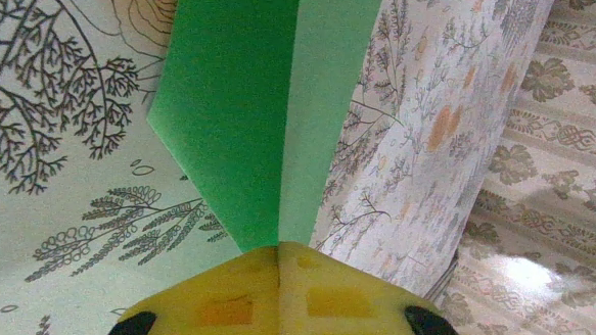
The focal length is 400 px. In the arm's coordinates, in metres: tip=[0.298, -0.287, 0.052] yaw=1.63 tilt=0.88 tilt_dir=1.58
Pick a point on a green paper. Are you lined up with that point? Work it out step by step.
Green paper: pixel (238, 107)
Where the gripper would land if lowered vertically: (183, 202)
Error right in the picture: about 0.004 m
Error up in the picture: about 0.036 m
Picture right, in the arm's axes = (cos(yaw), sin(yaw)) = (cos(1.63), sin(1.63)) = (-0.059, 0.998)
Picture up, in the arm's axes = (-sin(yaw), cos(yaw)) = (-0.998, -0.059)
Move = error right * picture right + error up * picture up = 0.004 * (-0.059, 0.998) + 0.036 * (-0.998, -0.059) = (-0.036, 0.002) m
Target = tip + move = (0.298, -0.287) + (-0.036, 0.002) = (0.262, -0.285) m
Length of the move = sqrt((-0.036)^2 + 0.002^2) = 0.036 m
Lined up (within 0.02 m)? 0.036 >= 0.02, so no
